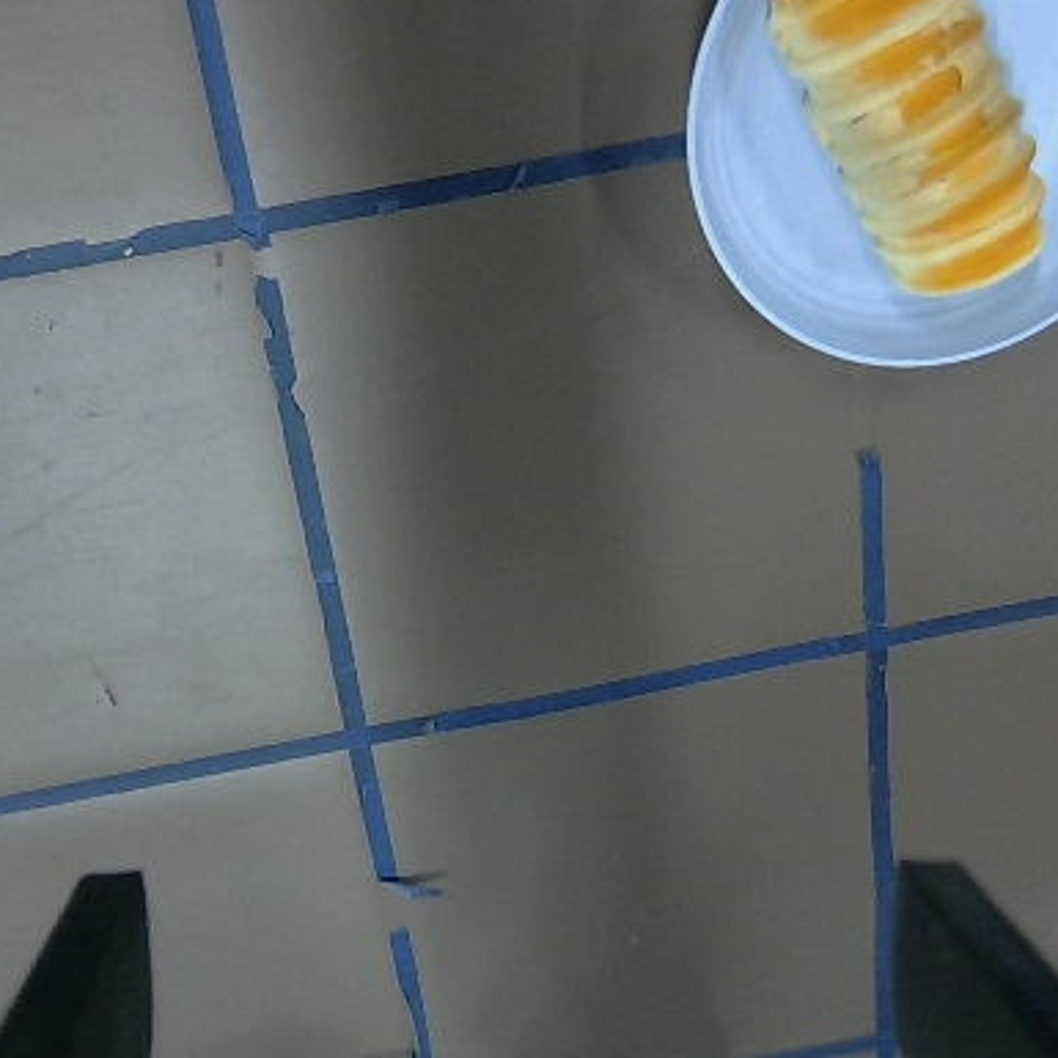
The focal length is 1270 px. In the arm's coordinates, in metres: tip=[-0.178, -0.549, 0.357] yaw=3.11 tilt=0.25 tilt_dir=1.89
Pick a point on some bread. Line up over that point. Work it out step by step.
Bread: at (878, 23)
Where the gripper would land: (365, 284)
Error right in the image ≈ 0.178 m
Error up in the image ≈ 0.094 m
Image right, in the arm's axes = (cos(yaw), sin(yaw)) = (cos(3.11), sin(3.11)) = (-1.000, 0.032)
Image up, in the arm's axes = (-sin(yaw), cos(yaw)) = (-0.032, -1.000)
Move = error right · image right + error up · image up = 0.178 · (-1.000, 0.032) + 0.094 · (-0.032, -1.000) = (-0.181, -0.088) m
Target = tip + move = (-0.178, -0.549) + (-0.181, -0.088) = (-0.359, -0.637) m
Length of the move = √((-0.181)² + (-0.088)²) = 0.201 m
Lined up before moving (within 0.02 m)? 0.201 ≥ 0.02, so no
